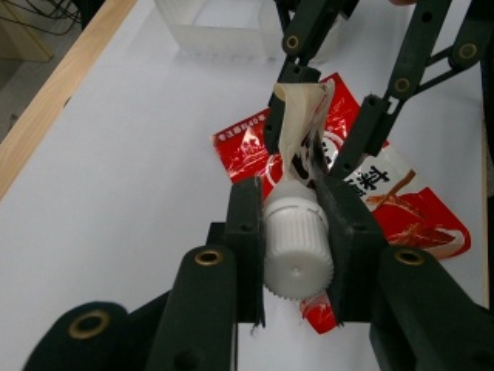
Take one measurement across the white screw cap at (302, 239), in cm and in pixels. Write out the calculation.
Actual size ≈ 1.5 cm
Opposite edges: (267, 239), (326, 239)
Size in the image = 326 − 267 = 59 px
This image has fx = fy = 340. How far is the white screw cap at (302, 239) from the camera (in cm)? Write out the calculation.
Depth = focal length × actual size ÷ size in the image = 340 × 1.5 ÷ 59 = 8.6 cm
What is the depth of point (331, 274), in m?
0.09
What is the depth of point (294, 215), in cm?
9.1
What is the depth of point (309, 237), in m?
0.09
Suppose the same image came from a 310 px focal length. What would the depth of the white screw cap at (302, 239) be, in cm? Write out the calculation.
Depth = focal length × actual size ÷ size in the image = 310 × 1.5 ÷ 59 = 7.9 cm
